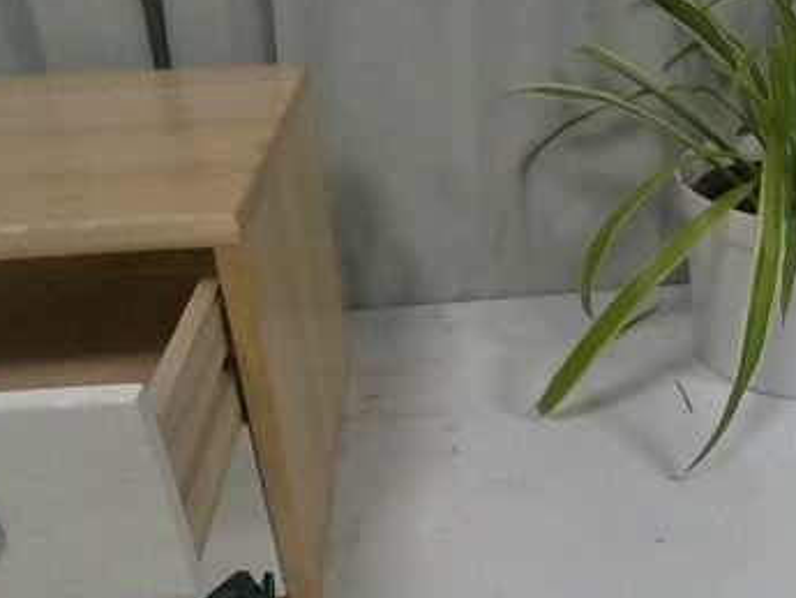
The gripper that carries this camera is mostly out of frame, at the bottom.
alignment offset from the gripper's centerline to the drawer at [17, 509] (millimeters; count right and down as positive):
-162, 104
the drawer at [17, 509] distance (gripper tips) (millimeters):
238
